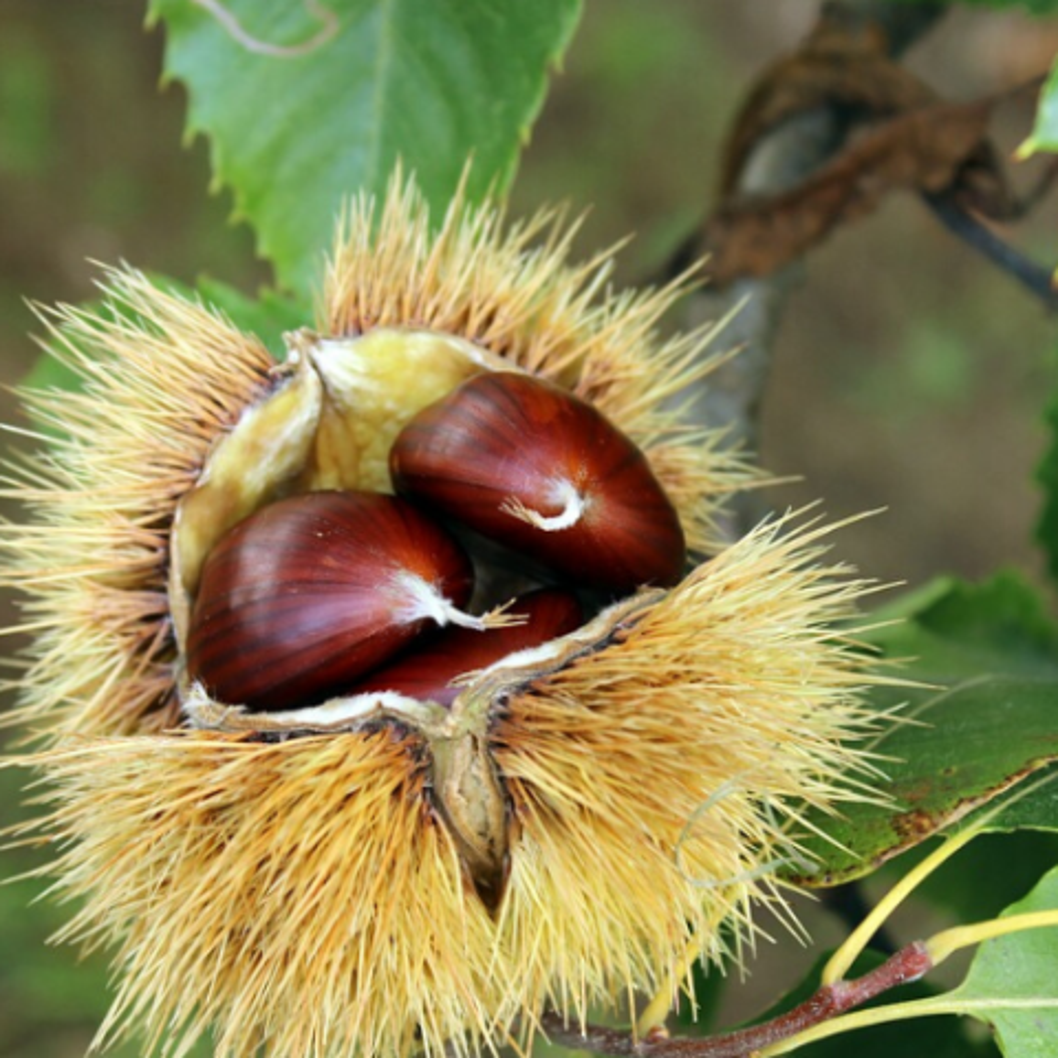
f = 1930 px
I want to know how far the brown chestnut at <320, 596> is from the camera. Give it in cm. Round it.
about 19 cm
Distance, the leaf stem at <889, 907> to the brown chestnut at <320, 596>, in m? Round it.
about 0.06 m
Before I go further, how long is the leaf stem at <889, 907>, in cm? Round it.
about 2 cm
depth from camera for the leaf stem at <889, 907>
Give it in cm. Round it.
about 18 cm
